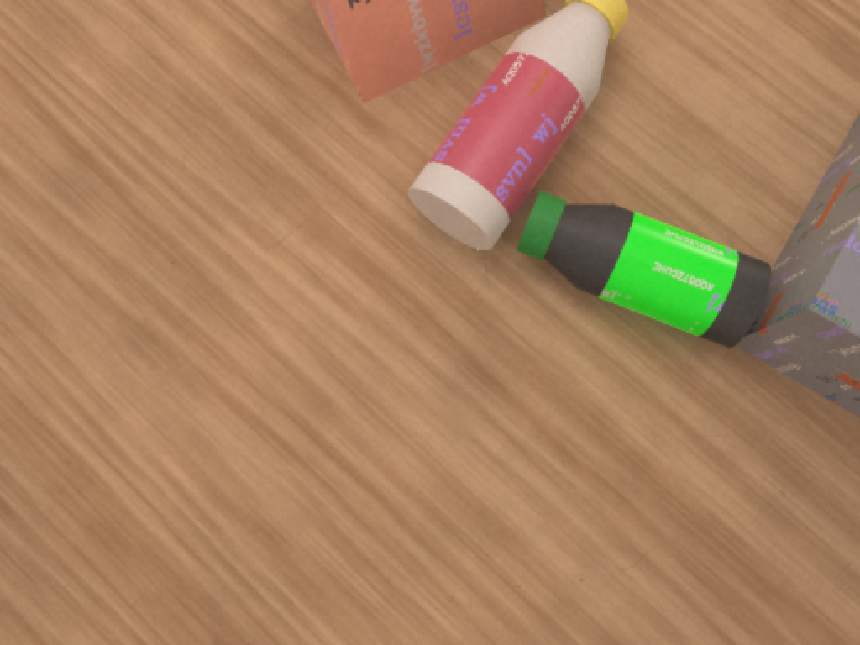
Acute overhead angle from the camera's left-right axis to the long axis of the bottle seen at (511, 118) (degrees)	56 degrees
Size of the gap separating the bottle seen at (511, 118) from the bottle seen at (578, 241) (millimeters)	4 mm
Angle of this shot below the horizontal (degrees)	79 degrees
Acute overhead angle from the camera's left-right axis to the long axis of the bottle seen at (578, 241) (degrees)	23 degrees
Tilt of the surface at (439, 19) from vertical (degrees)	20 degrees
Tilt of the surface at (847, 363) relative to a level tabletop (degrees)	90 degrees
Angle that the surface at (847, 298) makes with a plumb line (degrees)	90 degrees
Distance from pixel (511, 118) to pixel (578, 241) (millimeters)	62 mm
